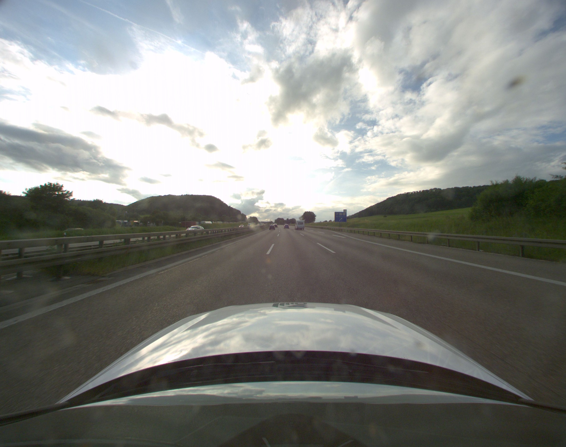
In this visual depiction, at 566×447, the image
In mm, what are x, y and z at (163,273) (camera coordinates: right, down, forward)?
(-4102, 1668, 7027)

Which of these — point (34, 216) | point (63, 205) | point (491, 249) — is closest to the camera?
point (491, 249)

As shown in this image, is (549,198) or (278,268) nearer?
(278,268)

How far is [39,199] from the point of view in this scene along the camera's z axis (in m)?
39.7

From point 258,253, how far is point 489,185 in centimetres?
2051

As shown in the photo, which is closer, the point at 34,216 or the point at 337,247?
the point at 337,247

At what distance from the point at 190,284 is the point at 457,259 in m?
9.48

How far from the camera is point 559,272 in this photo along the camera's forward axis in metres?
5.89

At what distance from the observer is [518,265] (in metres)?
6.87

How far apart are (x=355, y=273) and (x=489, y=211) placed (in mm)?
17448

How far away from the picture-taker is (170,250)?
36.3 feet

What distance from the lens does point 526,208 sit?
14086 millimetres

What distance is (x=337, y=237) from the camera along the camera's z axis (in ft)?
74.0

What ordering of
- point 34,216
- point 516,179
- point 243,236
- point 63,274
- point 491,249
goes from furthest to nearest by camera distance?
point 34,216
point 243,236
point 516,179
point 491,249
point 63,274

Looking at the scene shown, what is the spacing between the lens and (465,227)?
56.2 feet

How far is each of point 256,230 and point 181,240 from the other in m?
34.7

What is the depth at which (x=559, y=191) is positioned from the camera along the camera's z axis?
1215cm

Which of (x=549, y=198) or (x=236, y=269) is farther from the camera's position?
(x=549, y=198)

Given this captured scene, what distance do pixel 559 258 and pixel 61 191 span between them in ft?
217

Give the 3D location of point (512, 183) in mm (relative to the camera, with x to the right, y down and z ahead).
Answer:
(17368, -2983, 16305)

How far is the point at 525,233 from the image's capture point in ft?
39.4

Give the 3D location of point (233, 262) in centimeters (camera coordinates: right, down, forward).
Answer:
(-222, 165, 886)

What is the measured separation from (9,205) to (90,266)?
46.5 m
